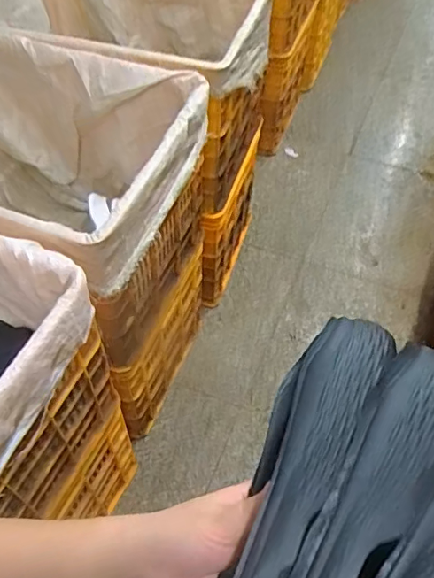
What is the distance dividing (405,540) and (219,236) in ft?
4.255

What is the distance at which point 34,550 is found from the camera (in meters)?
0.321

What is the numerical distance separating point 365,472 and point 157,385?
117.8cm

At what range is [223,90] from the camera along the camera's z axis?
1.130 meters

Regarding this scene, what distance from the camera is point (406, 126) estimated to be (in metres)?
2.370

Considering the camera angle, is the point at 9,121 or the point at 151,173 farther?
the point at 9,121

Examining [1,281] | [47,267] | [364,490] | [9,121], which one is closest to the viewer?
[364,490]

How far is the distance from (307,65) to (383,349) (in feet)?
7.678

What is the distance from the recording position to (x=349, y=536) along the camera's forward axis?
24.1 centimetres

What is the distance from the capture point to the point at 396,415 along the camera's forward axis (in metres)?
0.255

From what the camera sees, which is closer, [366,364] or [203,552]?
[366,364]

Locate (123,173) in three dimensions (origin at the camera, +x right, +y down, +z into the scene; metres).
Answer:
(-0.231, -0.271, 1.286)

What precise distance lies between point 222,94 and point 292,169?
1120 millimetres

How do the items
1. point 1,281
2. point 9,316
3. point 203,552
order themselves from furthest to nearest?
point 9,316 → point 1,281 → point 203,552

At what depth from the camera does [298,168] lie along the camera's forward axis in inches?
86.86

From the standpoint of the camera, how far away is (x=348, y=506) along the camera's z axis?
246 mm

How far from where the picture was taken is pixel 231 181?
145.7 cm

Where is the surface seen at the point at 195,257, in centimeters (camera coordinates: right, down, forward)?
(-5.9, -7.2, 135.1)

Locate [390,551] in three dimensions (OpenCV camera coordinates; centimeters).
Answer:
(8.7, 13.4, 24.9)

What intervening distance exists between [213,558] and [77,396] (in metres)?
0.603

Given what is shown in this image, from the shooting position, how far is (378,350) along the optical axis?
0.277 meters

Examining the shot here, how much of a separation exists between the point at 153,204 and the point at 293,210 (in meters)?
1.181

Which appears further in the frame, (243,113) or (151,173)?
(243,113)
